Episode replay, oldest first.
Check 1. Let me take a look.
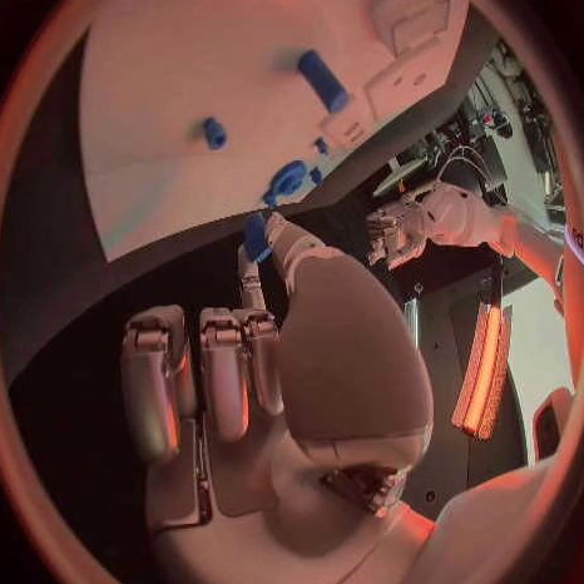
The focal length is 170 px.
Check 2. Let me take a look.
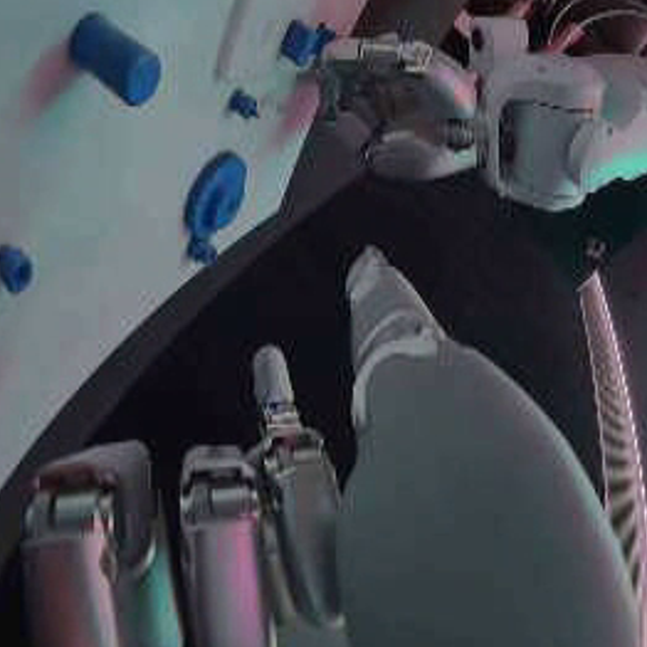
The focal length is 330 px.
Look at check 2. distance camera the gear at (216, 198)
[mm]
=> 255 millimetres.
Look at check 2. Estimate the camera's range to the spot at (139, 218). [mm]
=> 201 millimetres.
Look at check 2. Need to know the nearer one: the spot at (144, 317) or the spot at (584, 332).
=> The spot at (144, 317).
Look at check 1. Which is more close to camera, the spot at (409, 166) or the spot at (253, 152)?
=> The spot at (253, 152).
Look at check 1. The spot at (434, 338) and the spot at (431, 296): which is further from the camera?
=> The spot at (431, 296).
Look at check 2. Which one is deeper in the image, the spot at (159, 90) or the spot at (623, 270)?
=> The spot at (623, 270).
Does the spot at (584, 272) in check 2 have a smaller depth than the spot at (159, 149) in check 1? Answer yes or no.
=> No.
